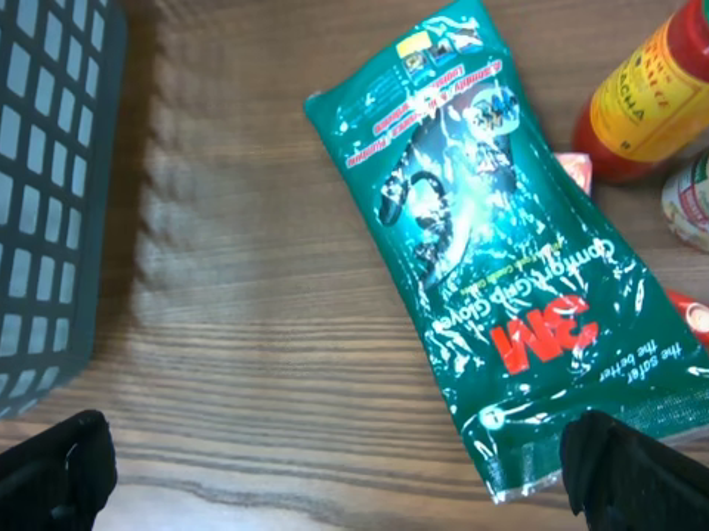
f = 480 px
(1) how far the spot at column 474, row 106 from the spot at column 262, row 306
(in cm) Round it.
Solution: 19
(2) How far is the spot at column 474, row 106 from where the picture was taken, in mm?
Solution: 298
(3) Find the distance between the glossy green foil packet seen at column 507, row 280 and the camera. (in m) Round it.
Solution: 0.29
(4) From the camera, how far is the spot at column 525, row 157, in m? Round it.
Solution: 0.29
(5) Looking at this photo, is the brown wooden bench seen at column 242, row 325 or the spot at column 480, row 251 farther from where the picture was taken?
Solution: brown wooden bench seen at column 242, row 325
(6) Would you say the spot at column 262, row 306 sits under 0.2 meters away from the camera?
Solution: no
